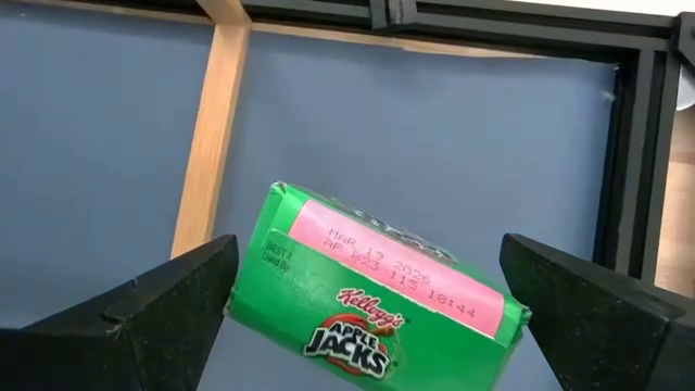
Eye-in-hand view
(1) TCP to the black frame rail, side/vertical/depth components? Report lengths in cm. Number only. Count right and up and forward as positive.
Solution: [15.0, 6.6, 10.8]
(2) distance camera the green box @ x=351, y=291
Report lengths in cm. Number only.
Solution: 8.3
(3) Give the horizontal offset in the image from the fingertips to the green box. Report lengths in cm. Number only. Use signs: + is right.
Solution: -0.9
